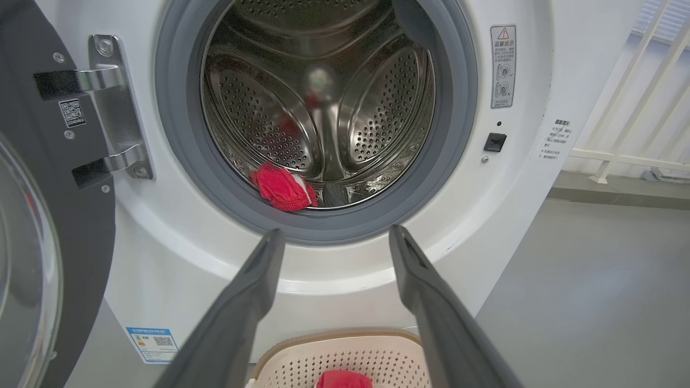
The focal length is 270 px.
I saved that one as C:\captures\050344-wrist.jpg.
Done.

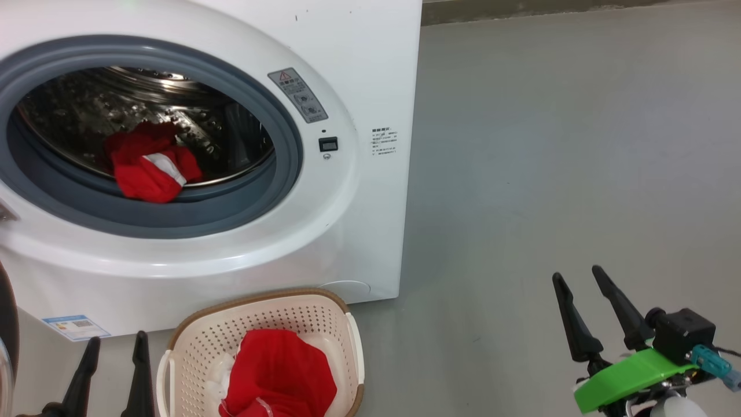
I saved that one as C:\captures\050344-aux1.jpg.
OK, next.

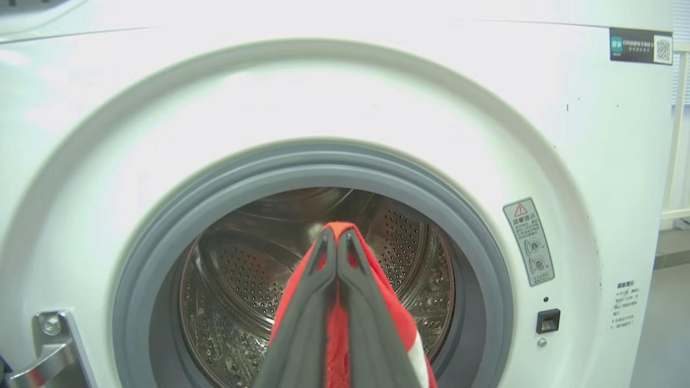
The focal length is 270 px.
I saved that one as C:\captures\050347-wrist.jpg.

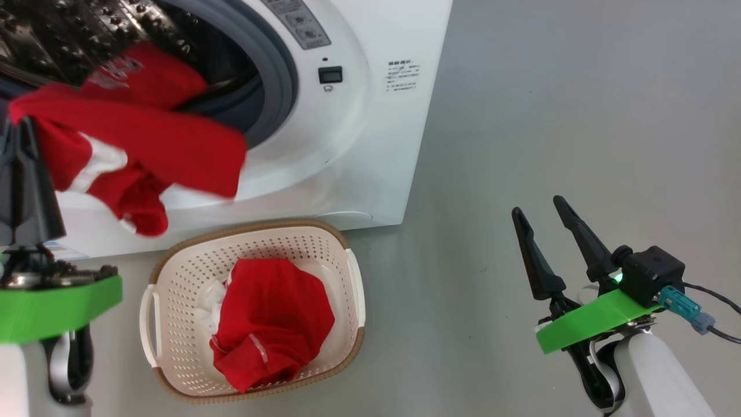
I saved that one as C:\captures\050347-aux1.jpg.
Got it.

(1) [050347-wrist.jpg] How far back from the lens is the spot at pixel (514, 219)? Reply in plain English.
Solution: From the look of it, the spot at pixel (514, 219) is 7.4 inches from the camera.
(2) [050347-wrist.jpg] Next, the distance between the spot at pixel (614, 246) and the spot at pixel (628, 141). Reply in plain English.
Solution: The 3D distance between the spot at pixel (614, 246) and the spot at pixel (628, 141) comes to 3.0 inches.
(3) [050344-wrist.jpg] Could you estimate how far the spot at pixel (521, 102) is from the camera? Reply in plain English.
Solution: The scene depth at the spot at pixel (521, 102) is 10.8 inches.
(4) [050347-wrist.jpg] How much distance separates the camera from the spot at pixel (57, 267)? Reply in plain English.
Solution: From the lens, the spot at pixel (57, 267) is about 6.2 inches away.
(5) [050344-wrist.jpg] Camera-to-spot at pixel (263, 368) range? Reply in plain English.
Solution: The camera sees the spot at pixel (263, 368) at a depth of 14.0 inches.
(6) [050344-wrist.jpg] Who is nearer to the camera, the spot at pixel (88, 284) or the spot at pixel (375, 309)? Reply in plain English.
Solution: When the spot at pixel (88, 284) and the spot at pixel (375, 309) are compared by distance to the camera, the closer is the spot at pixel (88, 284).
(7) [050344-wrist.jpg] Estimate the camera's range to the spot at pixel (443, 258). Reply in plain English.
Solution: The depth of the spot at pixel (443, 258) is 14.2 inches.
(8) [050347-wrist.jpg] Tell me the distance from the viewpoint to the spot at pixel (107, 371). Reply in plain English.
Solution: The spot at pixel (107, 371) lies at roughly 6.7 inches from the camera.
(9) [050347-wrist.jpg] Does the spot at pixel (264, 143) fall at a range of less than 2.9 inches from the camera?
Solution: No.
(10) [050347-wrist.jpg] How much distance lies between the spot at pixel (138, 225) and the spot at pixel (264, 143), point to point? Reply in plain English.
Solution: Taking depth into account, the spot at pixel (138, 225) and the spot at pixel (264, 143) are 3.6 inches apart.
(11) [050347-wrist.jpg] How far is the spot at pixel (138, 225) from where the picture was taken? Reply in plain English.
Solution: Looking through the camera, the spot at pixel (138, 225) is about 6.2 inches away.
